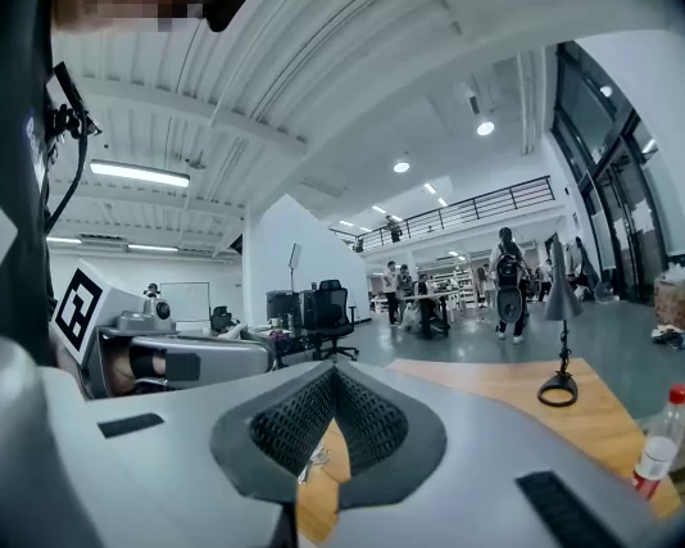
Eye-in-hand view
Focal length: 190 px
Please identify which of the surface at (x=444, y=254) and the surface at (x=181, y=136) is nearest the camera. the surface at (x=181, y=136)
Distance of the surface at (x=177, y=366) from the lens, in m? about 0.09m
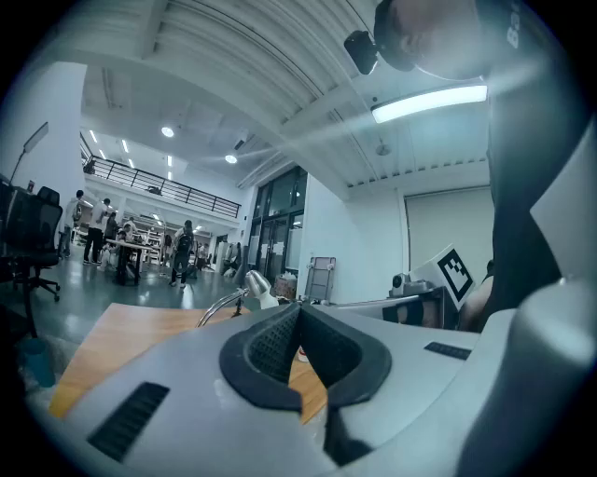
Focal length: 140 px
Please identify which of the surface at (x=409, y=221) and the surface at (x=221, y=165) is nearest the camera. the surface at (x=409, y=221)
Distance of the surface at (x=188, y=217) from the lens, in m? about 4.72m
